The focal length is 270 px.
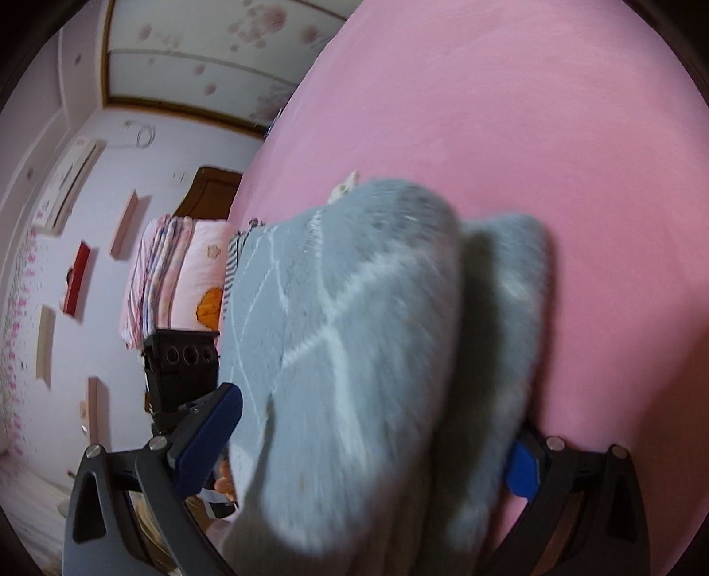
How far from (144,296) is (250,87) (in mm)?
1849

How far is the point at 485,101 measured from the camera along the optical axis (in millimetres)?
86

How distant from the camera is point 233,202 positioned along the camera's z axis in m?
1.696

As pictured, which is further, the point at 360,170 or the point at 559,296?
the point at 360,170

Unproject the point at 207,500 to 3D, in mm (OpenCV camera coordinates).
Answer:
(-154, 202, 197)

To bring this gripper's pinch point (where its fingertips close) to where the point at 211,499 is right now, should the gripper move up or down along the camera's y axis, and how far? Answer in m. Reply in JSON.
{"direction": "down", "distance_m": 0.163}

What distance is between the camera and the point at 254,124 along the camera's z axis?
200.8 centimetres

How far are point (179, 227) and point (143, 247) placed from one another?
0.204 m

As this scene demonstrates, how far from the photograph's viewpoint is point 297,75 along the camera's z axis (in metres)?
1.482

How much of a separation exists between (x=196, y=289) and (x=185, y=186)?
127.1cm

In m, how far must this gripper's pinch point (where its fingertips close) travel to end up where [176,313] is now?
1.152

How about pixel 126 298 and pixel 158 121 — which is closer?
pixel 126 298

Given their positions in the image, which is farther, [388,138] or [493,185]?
[388,138]

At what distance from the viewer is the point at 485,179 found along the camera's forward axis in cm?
8.6

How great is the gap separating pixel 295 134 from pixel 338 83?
0.244 metres

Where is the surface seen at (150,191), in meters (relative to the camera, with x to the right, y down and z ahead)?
(-1.586, -0.885, 1.512)

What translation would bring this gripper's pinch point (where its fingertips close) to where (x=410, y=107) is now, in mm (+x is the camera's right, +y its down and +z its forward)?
(33, -164, 8)

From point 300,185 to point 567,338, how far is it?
351 mm

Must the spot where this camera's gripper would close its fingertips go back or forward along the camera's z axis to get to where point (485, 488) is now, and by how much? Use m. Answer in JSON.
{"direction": "back", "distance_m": 0.069}

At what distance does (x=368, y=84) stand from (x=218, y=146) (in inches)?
94.02

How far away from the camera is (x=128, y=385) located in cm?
125.0

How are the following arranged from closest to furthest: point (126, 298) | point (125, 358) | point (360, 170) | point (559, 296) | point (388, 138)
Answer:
1. point (559, 296)
2. point (388, 138)
3. point (360, 170)
4. point (126, 298)
5. point (125, 358)

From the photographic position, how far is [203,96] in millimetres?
1546

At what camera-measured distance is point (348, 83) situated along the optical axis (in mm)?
273

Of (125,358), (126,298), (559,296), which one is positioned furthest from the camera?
(125,358)

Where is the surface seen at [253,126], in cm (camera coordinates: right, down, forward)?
(-96.3, -168.6, 201.9)

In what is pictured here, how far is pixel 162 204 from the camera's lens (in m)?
1.573
